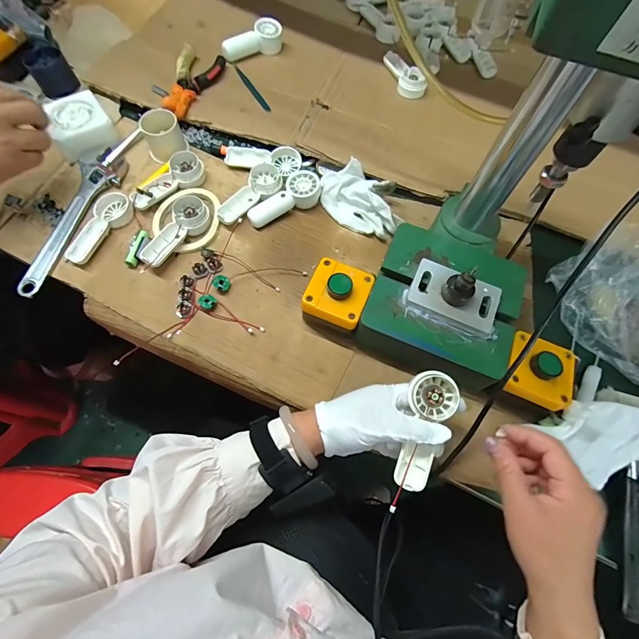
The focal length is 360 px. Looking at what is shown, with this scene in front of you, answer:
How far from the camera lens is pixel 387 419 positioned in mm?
336

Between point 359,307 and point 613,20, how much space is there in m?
0.296

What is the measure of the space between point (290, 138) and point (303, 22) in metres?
0.356

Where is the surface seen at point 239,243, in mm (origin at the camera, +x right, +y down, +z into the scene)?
(-109, -103, 491)

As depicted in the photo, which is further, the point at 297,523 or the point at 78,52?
the point at 78,52

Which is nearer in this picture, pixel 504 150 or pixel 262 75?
pixel 504 150

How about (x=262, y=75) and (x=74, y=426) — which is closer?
(x=262, y=75)

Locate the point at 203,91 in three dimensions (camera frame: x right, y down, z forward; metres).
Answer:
(-0.187, -0.368, 0.582)

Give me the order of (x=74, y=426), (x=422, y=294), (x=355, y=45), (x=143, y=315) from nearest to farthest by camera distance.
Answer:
(x=422, y=294) < (x=143, y=315) < (x=355, y=45) < (x=74, y=426)

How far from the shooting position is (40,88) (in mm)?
584

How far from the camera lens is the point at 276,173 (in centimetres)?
51.7

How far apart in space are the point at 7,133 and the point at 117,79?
24.1 cm

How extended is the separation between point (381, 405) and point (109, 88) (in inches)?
24.78

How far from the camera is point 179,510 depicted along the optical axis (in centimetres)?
31.9

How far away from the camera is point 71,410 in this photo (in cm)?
105.8

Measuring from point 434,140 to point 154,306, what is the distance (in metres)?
0.482

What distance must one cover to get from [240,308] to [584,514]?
38.6 centimetres

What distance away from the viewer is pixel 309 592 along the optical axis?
32.3 cm

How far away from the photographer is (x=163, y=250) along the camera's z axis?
1.513 ft

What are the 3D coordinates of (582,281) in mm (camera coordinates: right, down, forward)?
(327, -47, 448)

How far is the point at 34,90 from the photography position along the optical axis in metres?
0.576

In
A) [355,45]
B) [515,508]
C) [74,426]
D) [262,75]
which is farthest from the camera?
[74,426]

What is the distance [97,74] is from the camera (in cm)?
55.8
